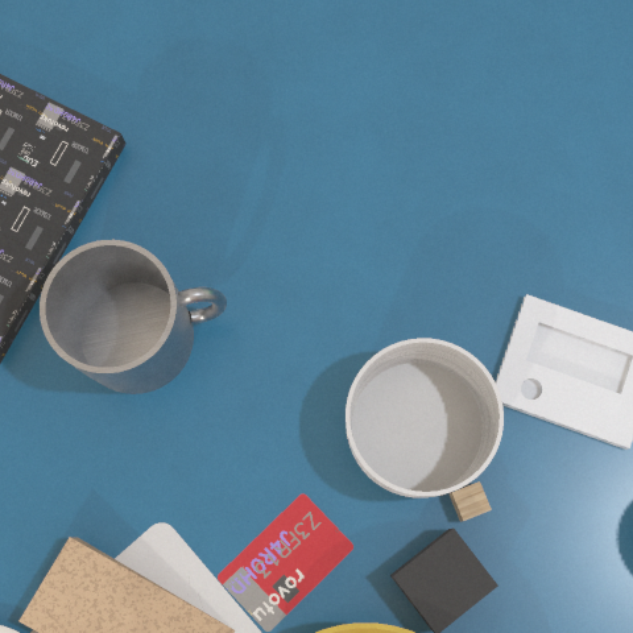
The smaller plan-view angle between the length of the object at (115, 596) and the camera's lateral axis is 30°.
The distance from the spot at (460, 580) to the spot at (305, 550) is 5 inches.
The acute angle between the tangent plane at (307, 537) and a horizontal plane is 0°.
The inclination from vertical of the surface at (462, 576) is 90°.
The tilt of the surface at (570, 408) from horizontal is 0°.
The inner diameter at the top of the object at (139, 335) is 3 inches.
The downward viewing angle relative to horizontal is 79°.
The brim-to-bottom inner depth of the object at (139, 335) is 4 inches.
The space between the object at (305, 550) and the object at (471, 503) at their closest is 3 inches.
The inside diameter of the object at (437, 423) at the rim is 4 inches.
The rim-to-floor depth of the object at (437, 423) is 3 inches.
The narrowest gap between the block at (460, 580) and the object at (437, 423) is 1 inch.
